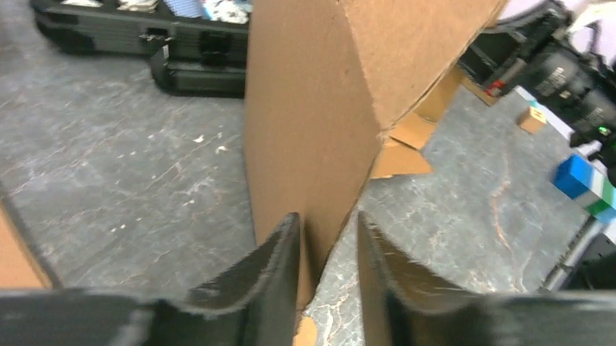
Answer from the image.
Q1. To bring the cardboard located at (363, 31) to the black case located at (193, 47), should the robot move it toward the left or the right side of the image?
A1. left

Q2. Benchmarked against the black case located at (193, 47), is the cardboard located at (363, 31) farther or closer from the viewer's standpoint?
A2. closer

